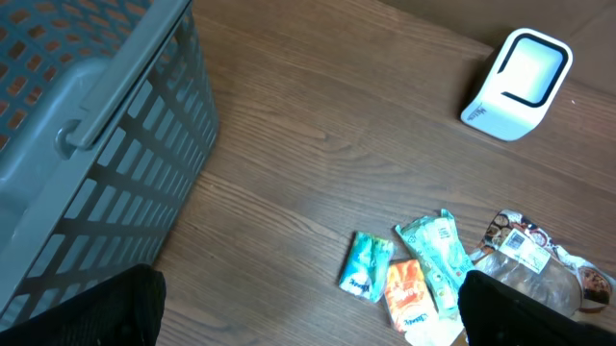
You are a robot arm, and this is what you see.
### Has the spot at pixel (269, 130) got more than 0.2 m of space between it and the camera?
yes

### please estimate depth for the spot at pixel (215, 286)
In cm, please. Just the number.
39.9

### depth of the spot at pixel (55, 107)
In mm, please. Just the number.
418

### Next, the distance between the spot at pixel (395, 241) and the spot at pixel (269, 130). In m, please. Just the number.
0.235

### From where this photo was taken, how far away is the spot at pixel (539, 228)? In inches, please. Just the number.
17.1

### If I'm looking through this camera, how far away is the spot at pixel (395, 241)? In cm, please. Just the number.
42.3

